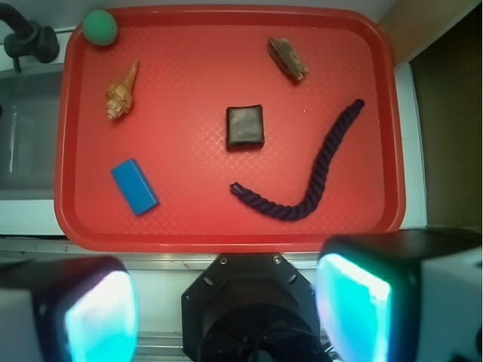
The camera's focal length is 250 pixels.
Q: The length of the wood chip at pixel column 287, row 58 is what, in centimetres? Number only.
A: 7
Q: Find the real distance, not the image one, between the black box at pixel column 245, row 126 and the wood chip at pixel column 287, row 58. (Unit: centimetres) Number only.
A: 10
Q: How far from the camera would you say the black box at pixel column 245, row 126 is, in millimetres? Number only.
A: 292
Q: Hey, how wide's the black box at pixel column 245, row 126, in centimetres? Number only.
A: 4
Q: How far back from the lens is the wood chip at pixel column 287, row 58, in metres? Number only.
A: 0.30
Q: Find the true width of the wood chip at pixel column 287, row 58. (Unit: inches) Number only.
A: 1
